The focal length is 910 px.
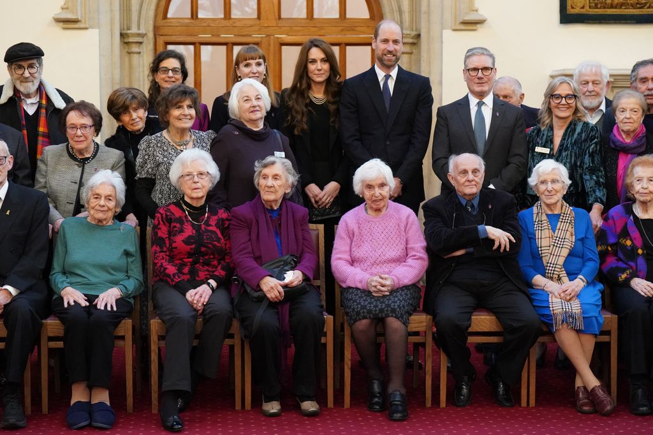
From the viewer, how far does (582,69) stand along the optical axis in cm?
562

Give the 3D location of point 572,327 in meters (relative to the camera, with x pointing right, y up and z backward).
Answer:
(1.19, -0.53, -4.42)

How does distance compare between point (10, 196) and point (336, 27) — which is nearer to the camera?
point (10, 196)

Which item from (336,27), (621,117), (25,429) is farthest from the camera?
(336,27)

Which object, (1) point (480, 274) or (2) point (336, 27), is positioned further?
(2) point (336, 27)

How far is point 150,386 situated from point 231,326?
699 mm

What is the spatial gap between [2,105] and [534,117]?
3.42m

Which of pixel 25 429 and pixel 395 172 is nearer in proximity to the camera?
pixel 25 429

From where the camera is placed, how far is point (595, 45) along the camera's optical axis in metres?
7.14

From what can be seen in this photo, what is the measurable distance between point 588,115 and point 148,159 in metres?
2.61

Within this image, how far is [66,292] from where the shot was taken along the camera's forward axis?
435 centimetres

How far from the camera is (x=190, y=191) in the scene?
4504 mm

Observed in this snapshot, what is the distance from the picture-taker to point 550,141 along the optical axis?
502 centimetres

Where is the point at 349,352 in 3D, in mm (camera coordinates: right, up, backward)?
(114, -663, -4477)

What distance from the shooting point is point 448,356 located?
4.48m

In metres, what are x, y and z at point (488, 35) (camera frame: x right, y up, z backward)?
(1.27, 1.43, -7.13)

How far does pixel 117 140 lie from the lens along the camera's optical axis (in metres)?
5.14

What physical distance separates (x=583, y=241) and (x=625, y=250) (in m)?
0.23

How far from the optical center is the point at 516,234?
4.58 meters

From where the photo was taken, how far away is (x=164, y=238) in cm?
449

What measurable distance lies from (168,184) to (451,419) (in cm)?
191

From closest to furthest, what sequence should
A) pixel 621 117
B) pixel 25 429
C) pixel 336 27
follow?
pixel 25 429 < pixel 621 117 < pixel 336 27

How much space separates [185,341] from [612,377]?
82.3 inches
